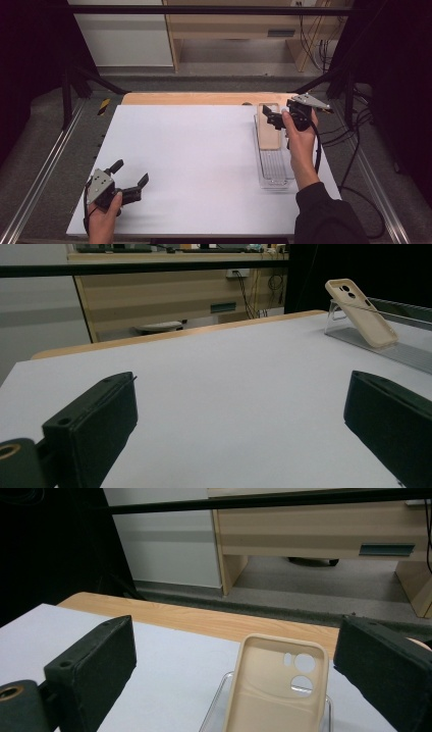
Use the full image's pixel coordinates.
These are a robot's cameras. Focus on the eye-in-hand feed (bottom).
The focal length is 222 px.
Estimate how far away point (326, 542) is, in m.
1.19
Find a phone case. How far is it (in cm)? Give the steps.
Pixel: (275, 686)
Endpoints: (232, 682), (325, 693)
Size in pixels = √((325 - 232)² + (693 - 682)²) = 94 px
Actual size ≈ 8.2 cm
Distance = focal length × actual size / size in pixels = 222 × 8.2 / 94 = 19.4 cm
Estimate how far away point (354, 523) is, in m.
1.08
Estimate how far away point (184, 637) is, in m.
0.39
